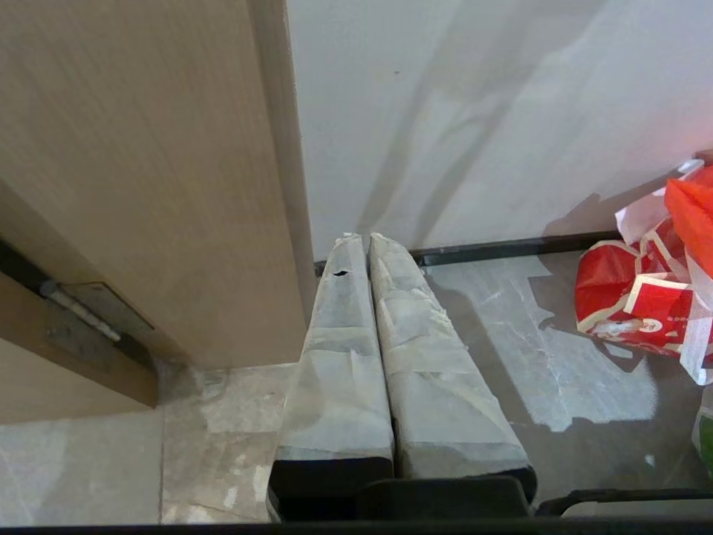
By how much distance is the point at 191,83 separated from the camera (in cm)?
25.3

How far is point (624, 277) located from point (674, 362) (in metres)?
0.180

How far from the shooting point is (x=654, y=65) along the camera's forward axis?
52.1cm

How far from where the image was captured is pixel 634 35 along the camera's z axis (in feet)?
1.577

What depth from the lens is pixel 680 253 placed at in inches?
25.37

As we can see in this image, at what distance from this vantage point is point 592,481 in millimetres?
738

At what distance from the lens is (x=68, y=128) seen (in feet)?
0.888

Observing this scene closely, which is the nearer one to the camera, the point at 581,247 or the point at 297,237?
the point at 297,237

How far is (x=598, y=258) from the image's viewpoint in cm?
83.0

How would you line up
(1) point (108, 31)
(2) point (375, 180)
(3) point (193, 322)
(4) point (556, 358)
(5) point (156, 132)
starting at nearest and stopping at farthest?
(1) point (108, 31), (5) point (156, 132), (3) point (193, 322), (2) point (375, 180), (4) point (556, 358)

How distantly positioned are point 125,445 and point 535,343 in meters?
0.675

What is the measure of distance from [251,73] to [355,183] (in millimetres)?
391

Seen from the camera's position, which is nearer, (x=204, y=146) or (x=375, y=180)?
(x=204, y=146)

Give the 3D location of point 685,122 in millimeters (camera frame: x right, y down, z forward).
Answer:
(398, -175, 619)

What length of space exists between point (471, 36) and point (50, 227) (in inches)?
15.71

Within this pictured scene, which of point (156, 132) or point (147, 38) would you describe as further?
point (156, 132)

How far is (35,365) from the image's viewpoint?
47.1cm

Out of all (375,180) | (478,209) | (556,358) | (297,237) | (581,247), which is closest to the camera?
(297,237)

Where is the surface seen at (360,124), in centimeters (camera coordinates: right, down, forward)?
(0.3, -15.6, 53.6)

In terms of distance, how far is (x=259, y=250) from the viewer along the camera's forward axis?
429 millimetres

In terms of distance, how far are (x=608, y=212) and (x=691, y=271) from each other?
211 millimetres

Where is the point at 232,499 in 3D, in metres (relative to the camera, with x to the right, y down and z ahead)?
(-0.183, 0.340, 0.692)

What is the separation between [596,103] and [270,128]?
1.406ft
